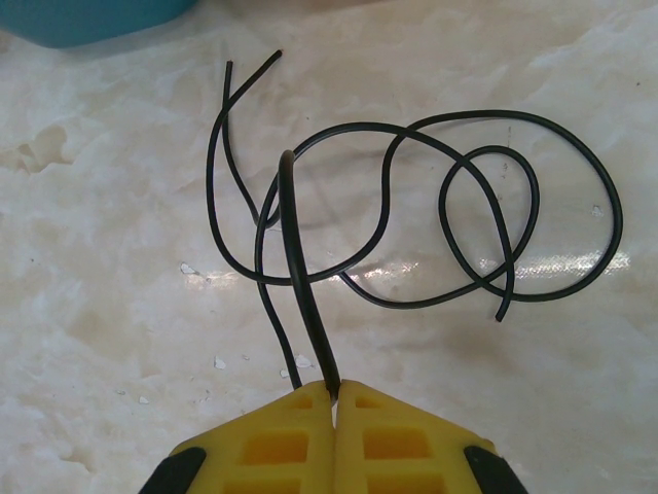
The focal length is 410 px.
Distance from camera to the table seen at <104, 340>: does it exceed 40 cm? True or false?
False.
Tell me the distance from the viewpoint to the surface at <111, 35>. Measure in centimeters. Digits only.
22.6
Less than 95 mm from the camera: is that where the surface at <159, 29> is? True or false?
False.
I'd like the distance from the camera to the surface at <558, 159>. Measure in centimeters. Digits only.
17.5
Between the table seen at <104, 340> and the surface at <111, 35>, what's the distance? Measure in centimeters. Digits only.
17.5
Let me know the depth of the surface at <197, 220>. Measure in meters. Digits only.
0.223
